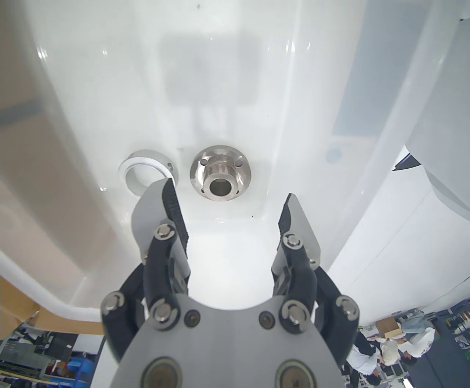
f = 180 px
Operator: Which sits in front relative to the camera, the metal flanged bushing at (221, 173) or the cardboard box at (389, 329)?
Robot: The metal flanged bushing.
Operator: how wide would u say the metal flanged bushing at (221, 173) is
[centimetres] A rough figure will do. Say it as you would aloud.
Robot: Five centimetres.
